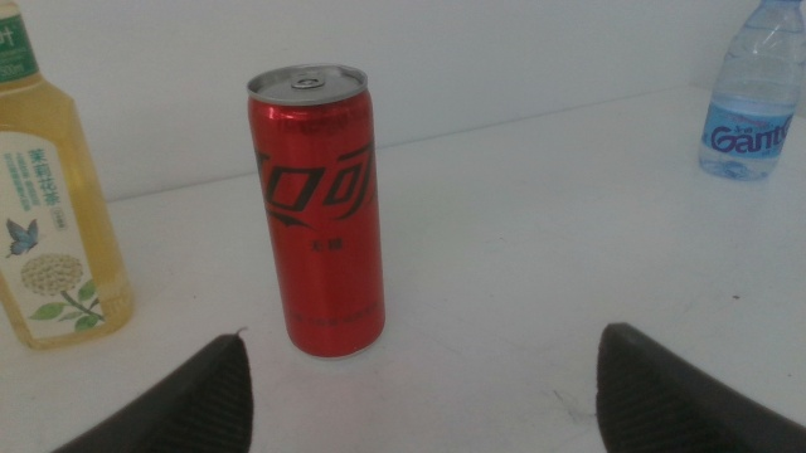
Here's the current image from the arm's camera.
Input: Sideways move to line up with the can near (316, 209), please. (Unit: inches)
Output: left by 1.7 in
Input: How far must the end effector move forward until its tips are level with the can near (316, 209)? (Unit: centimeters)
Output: 14.4 cm
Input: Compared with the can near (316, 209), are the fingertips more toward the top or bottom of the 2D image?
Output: bottom
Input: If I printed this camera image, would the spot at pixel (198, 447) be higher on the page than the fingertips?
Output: no
